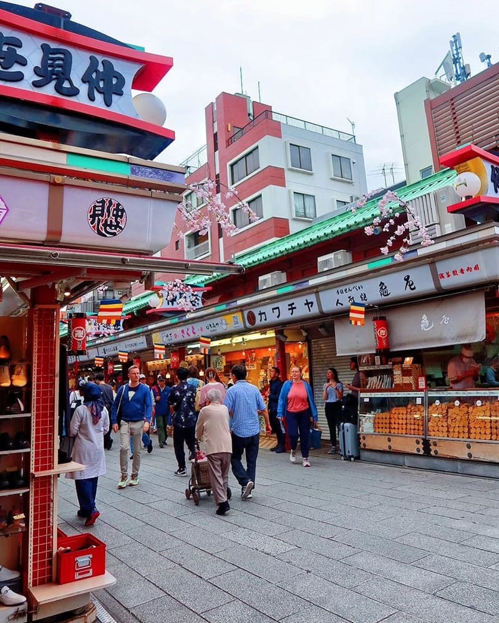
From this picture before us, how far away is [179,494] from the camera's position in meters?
7.77

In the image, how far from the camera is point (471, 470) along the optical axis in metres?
7.95

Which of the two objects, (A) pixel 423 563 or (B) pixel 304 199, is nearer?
(A) pixel 423 563

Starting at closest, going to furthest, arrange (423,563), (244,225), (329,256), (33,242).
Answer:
(33,242)
(423,563)
(329,256)
(244,225)

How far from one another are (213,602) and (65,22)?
5308 mm

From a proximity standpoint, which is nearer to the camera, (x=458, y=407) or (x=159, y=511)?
(x=159, y=511)

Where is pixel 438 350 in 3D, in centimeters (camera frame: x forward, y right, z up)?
(1096, 456, -94)

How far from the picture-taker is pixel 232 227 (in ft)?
23.6

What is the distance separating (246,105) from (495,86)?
21.2 m

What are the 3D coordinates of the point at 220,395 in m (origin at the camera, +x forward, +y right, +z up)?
(6.95, -0.44, -1.28)

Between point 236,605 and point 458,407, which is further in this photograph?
point 458,407

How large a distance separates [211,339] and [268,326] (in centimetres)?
382

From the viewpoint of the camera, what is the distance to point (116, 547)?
5.39 m

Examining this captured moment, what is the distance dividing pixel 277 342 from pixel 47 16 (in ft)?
35.8

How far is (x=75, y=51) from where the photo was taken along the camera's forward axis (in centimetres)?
412

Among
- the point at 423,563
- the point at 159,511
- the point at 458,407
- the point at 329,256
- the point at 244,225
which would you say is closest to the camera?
the point at 423,563

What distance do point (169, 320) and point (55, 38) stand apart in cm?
1392

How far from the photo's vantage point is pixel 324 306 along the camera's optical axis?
35.9 ft

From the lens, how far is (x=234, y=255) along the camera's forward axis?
20.0 meters

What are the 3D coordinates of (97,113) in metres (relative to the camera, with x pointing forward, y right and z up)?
(4.08, -1.36, 1.78)

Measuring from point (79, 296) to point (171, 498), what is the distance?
403 centimetres

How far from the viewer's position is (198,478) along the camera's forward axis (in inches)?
284

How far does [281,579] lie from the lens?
424 cm
